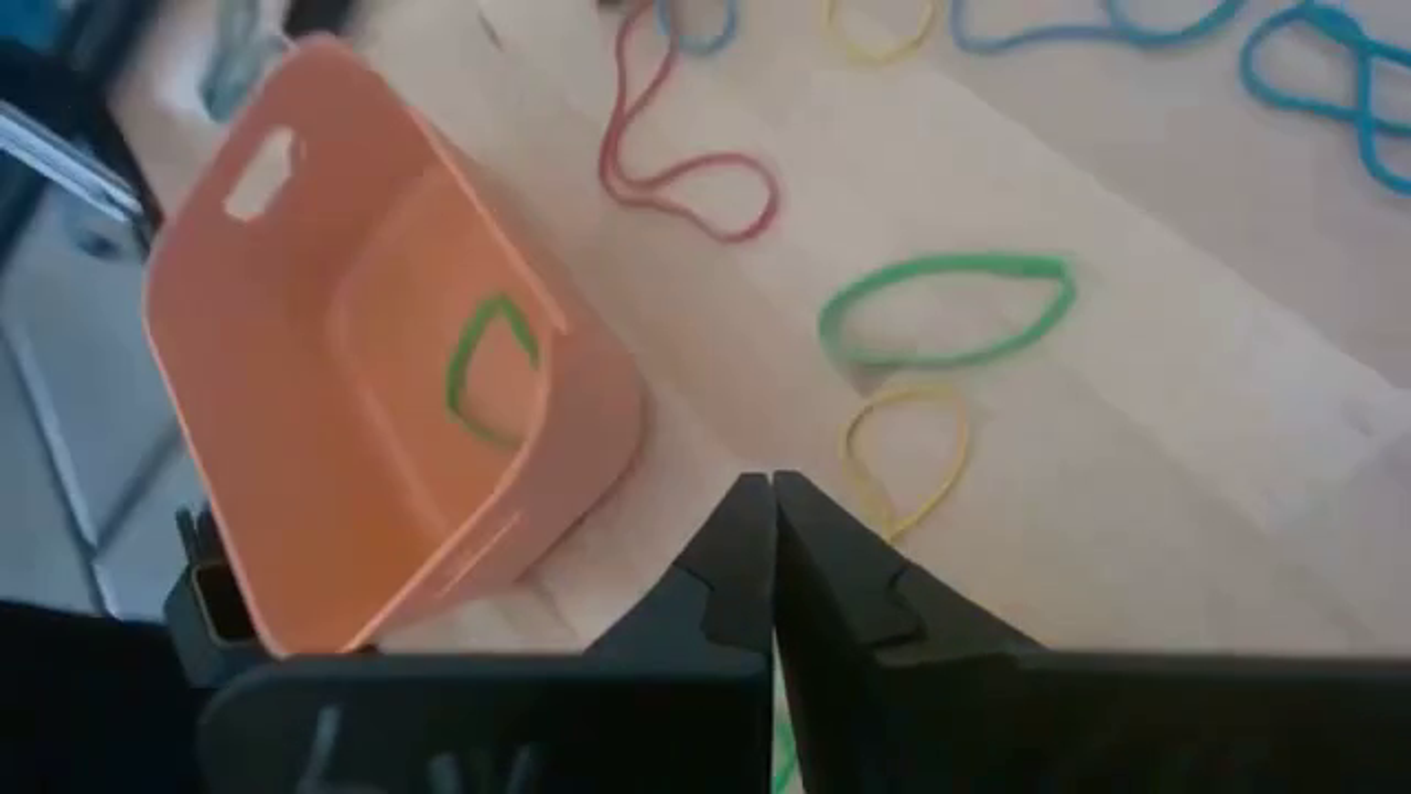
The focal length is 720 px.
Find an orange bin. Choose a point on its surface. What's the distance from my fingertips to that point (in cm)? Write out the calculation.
Where the fingertips would meet: pixel (772, 517), depth: about 10.9 cm
Orange bin: pixel (400, 373), depth: about 32.7 cm
Forward = object depth - fingertip depth = 32.7 - 10.9 = 21.8 cm
Right of the fingertips: about -15.0 cm
Down from the fingertips: about -2.8 cm
Distance = sqrt(forward^2 + right^2 + down^2) = sqrt(21.8^2 + (-15.0)^2 + (-2.8)^2) = 26.6 cm
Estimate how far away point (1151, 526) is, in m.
0.19
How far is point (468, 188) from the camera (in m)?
0.26
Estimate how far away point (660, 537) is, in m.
0.26
